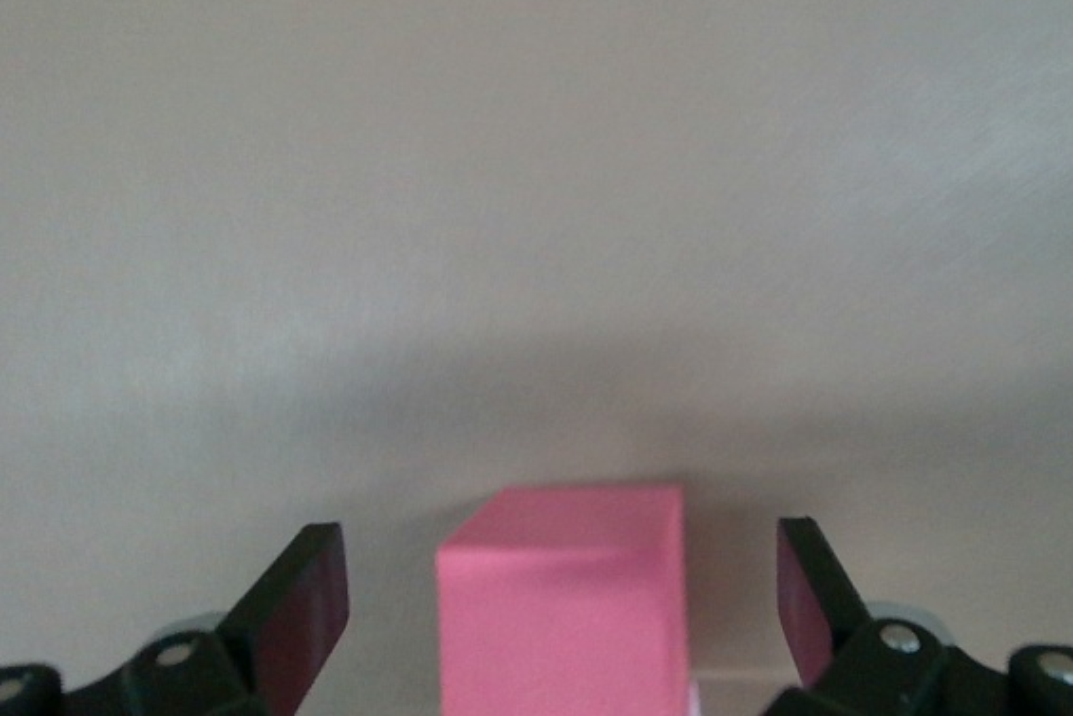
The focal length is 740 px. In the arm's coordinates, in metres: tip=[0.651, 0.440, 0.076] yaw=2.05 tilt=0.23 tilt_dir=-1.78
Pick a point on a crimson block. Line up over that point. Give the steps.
Crimson block: at (564, 599)
Where the gripper would land: (618, 455)
Gap right in the picture ≈ -0.004 m
Gap up in the picture ≈ -0.021 m
Picture right, in the arm's axes = (cos(yaw), sin(yaw)) = (cos(2.05), sin(2.05)) = (-0.461, 0.887)
Picture up, in the arm's axes = (-sin(yaw), cos(yaw)) = (-0.887, -0.461)
Move = gap right × picture right + gap up × picture up = -0.004 × (-0.461, 0.887) + (-0.021) × (-0.887, -0.461) = (0.020, 0.006) m
New position = tip + move = (0.651, 0.440) + (0.020, 0.006) = (0.671, 0.446) m
Length of the move = √(0.020² + 0.006²) = 0.021 m
Already lined up (within 0.02 m)? 0.021 ≥ 0.02, so no
